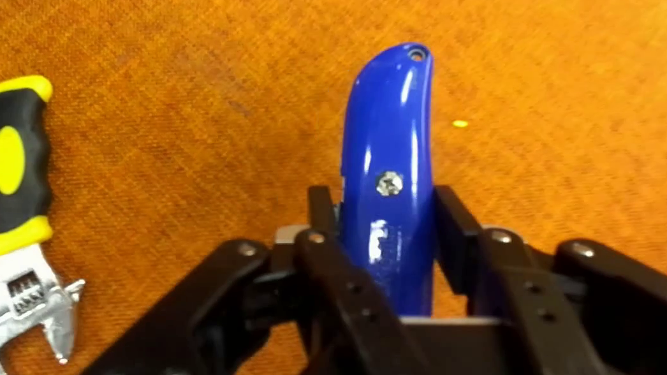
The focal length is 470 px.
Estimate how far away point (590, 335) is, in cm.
11.7
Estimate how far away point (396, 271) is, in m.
0.143
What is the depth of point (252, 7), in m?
0.227
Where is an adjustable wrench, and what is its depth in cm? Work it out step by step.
Pixel: (25, 300)
Edges: (20, 333), (39, 77)
Apparent span = sqrt((39 - 20)**2 + (333 - 77)**2) = 257 px
Real span ~ 10.2 cm
Distance = focal length * real span / apparent span = 470 * 10.2 / 257 = 18.7 cm
